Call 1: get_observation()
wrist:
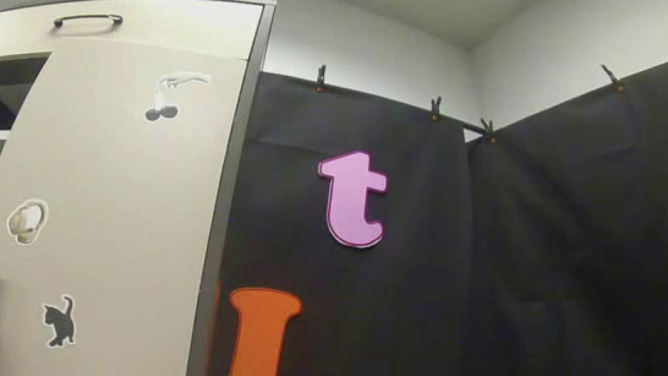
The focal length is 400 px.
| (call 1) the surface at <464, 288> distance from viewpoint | 42.0 inches. |
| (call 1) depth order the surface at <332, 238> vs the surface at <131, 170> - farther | The surface at <332, 238>. |
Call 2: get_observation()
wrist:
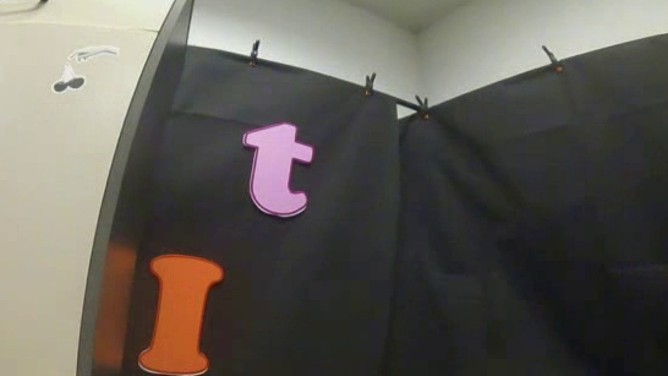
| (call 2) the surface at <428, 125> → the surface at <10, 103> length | 46.8 inches. |
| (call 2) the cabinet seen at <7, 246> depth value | 11.9 inches. |
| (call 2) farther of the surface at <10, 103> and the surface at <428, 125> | The surface at <428, 125>. |
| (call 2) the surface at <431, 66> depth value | 83.6 inches. |
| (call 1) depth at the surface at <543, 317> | 33.8 inches. |
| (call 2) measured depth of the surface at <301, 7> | 78.6 inches. |
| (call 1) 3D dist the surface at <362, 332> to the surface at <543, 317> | 19.3 inches. |
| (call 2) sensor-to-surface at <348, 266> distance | 41.8 inches. |
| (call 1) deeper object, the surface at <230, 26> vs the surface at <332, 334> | The surface at <332, 334>. |
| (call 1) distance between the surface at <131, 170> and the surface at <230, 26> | 12.6 inches. |
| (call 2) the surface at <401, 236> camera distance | 46.0 inches. |
